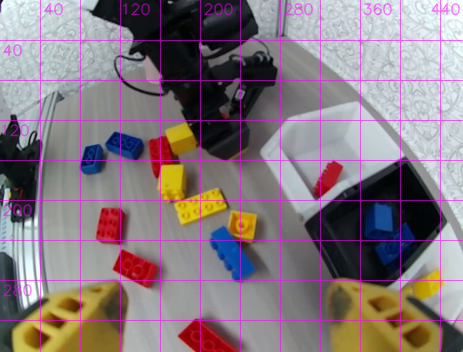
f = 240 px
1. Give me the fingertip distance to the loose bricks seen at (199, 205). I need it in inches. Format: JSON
{"value_in": 9.2}
